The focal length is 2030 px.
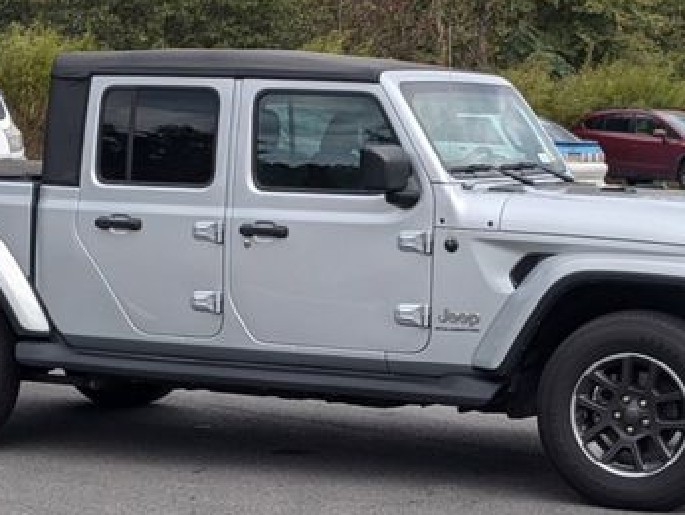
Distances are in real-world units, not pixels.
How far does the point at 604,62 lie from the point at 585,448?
4196 centimetres

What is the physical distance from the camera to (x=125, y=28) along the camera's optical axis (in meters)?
37.4

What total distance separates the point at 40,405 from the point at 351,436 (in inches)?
78.2

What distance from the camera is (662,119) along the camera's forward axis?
3875 cm

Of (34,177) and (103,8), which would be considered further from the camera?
(103,8)

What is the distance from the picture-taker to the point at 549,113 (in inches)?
1718

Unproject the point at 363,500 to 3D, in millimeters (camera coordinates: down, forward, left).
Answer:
(1023, 8553, -88)

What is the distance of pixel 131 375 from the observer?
9216mm

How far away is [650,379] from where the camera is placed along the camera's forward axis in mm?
8256

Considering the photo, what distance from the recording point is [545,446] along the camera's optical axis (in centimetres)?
841

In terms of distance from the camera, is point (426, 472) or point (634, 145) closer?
point (426, 472)

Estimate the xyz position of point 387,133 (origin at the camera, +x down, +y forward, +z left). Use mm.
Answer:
(-536, 8812, -193)

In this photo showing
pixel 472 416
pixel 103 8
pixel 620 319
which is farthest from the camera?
pixel 103 8

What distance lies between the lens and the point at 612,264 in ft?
27.0

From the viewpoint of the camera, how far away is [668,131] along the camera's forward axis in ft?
126

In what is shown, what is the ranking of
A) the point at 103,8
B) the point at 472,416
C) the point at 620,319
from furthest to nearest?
1. the point at 103,8
2. the point at 472,416
3. the point at 620,319

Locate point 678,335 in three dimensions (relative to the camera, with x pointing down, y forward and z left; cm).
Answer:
(32, 820, -135)

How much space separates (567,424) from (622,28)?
42739mm

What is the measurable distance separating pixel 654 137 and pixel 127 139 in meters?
30.0

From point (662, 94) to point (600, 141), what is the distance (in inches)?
244

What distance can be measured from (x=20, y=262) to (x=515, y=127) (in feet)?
7.83

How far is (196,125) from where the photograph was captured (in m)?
9.20

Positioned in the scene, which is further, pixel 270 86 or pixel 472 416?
pixel 472 416
